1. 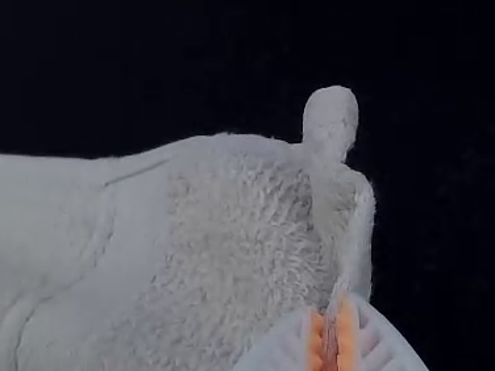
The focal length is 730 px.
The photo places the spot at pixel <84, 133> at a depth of 0.299 m.
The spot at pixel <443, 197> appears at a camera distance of 0.219 m.
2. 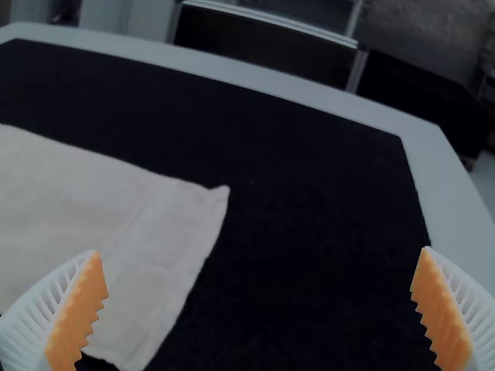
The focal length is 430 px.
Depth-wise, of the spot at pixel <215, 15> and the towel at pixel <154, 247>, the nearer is the towel at pixel <154, 247>.
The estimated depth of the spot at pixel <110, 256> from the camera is 0.366 m.
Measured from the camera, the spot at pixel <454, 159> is 0.873 m away.
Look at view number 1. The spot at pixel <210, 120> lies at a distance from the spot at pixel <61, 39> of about 0.117 m.
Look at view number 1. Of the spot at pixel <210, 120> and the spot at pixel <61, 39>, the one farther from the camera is the spot at pixel <61, 39>.
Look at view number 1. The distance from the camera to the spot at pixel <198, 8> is 0.314 m.
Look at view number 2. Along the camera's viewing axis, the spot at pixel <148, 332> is 0.309 m out.
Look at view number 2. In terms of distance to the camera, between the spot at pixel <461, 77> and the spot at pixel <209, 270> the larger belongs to the spot at pixel <461, 77>.
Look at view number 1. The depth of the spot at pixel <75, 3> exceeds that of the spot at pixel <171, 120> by 0.076 m.
